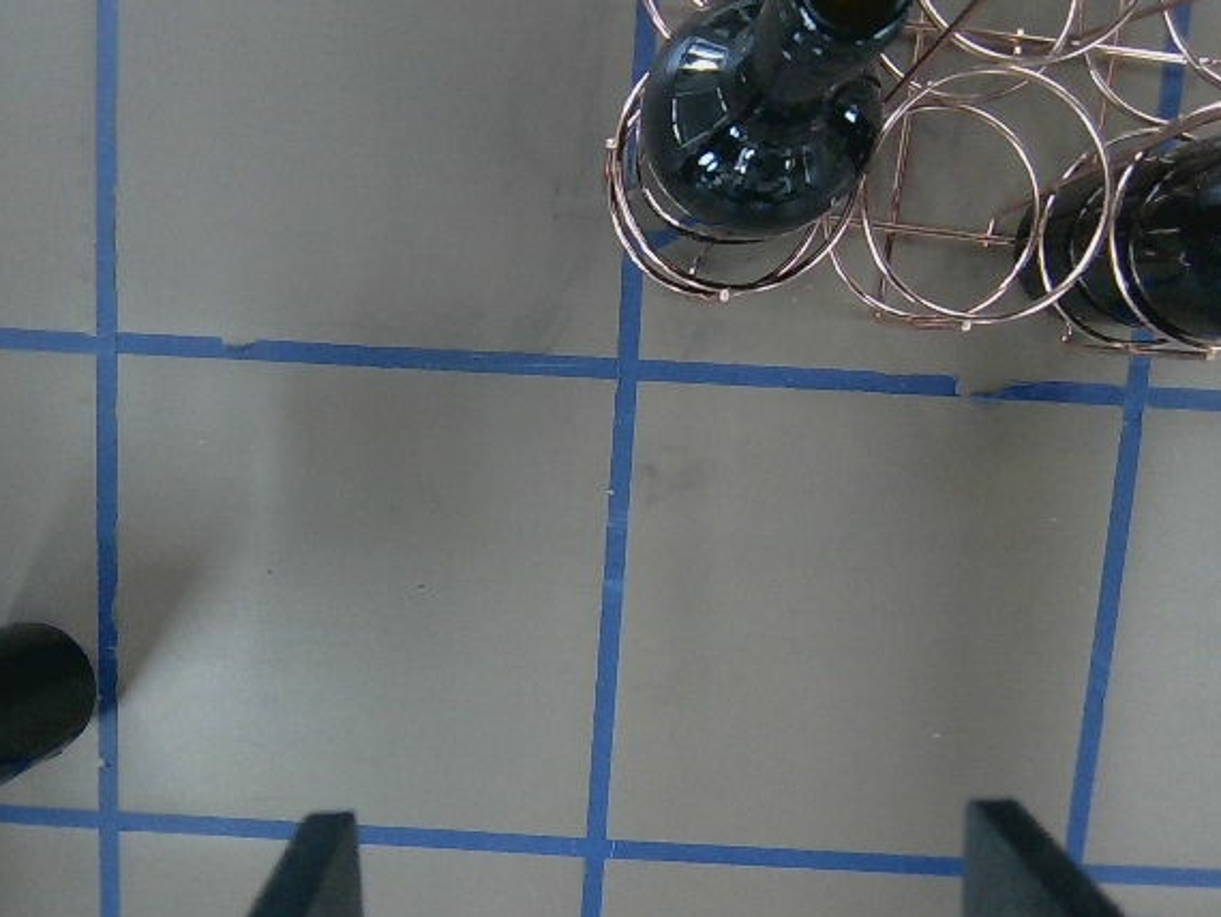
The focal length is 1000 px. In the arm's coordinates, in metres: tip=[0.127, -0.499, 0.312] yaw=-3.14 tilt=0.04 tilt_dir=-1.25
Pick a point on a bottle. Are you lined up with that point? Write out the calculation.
Bottle: pixel (759, 125)
Spot straight below the gripper: (615, 532)
Error right in the image ≈ 0.037 m
Error up in the image ≈ 0.139 m
Image right, in the arm's axes = (cos(yaw), sin(yaw)) = (cos(-3.14), sin(-3.14)) = (-1.000, -0.002)
Image up, in the arm's axes = (-sin(yaw), cos(yaw)) = (0.002, -1.000)
Move = error right × image right + error up × image up = 0.037 × (-1.000, -0.002) + 0.139 × (0.002, -1.000) = (-0.037, -0.139) m
New position = tip + move = (0.127, -0.499) + (-0.037, -0.139) = (0.090, -0.638) m
Distance to move = √((-0.037)² + (-0.139)²) = 0.144 m
Lined up (within 0.02 m)? 0.144 ≥ 0.02, so no
